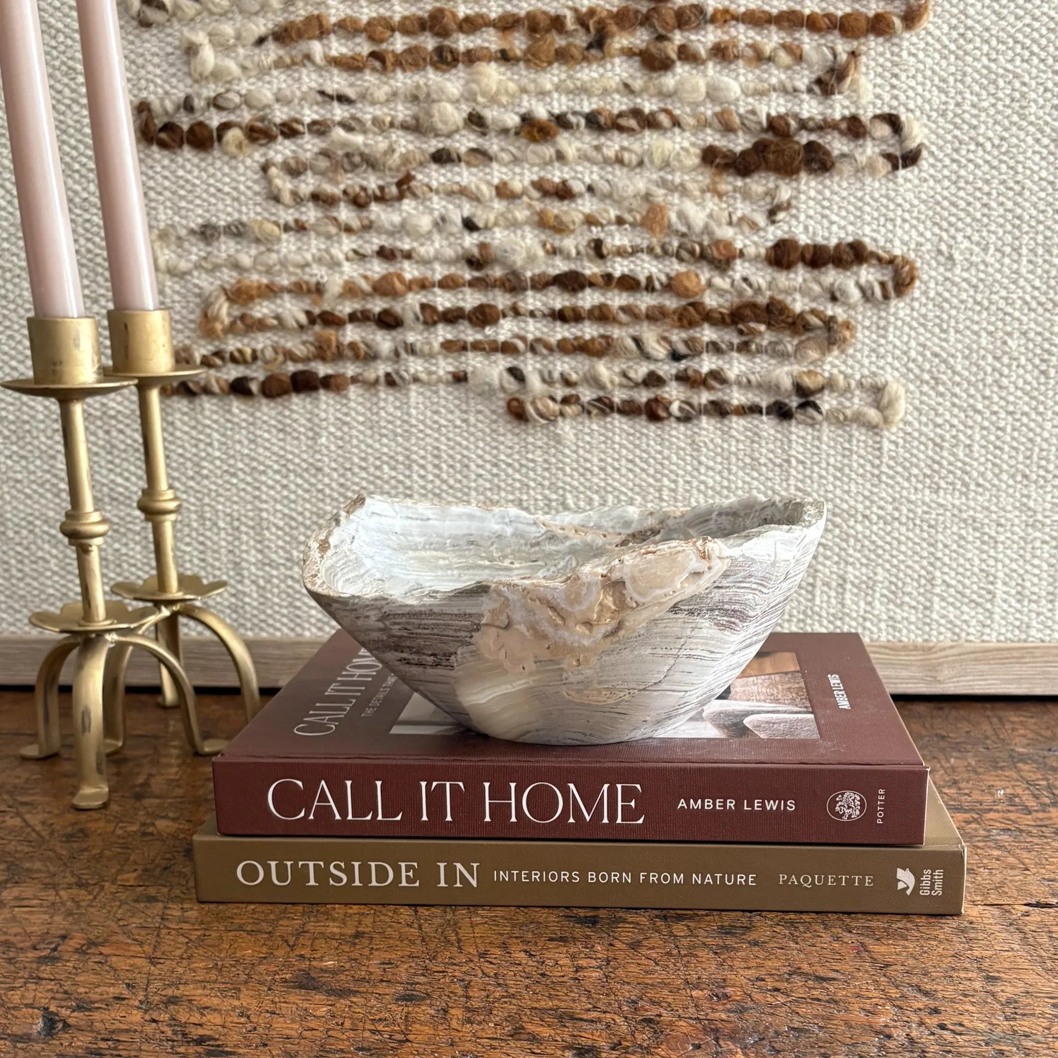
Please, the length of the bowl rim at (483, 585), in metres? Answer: around 0.204 m
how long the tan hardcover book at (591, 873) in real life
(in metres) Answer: around 0.291 m
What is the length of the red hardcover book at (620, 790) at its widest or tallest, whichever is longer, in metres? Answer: I'd guess 0.268 m.
